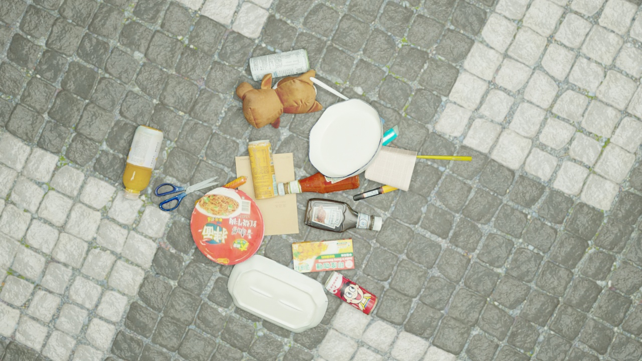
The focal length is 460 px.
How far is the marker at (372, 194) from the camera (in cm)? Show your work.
Edge pixels: (352, 198), (394, 187)
True size across the line of sight ≈ 11.2 cm
Size in the image = √((394 − 352)² + (198 − 187)²) = 43 px
Depth = focal length × true size / size in the image = 460 × 11.2 / 43 = 119.8 cm
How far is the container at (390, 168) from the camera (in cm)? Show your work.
Edge pixels: (365, 170), (410, 181)
True size across the line of sight ≈ 11.5 cm
Size in the image = √((410 − 365)² + (181 − 170)²) = 46 px
Depth = focal length × true size / size in the image = 460 × 11.5 / 46 = 115.0 cm
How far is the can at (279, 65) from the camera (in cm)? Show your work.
Edge pixels: (250, 69), (308, 60)
True size across the line of sight ≈ 14.9 cm
Size in the image = √((308 − 250)² + (69 − 60)²) = 59 px
Depth = focal length × true size / size in the image = 460 × 14.9 / 59 = 116.2 cm
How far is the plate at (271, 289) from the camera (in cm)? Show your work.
Edge pixels: (230, 271), (324, 314)
True size across the line of sight ≈ 26.4 cm
Size in the image = √((324 − 230)² + (314 − 271)²) = 103 px
Depth = focal length × true size / size in the image = 460 × 26.4 / 103 = 117.9 cm
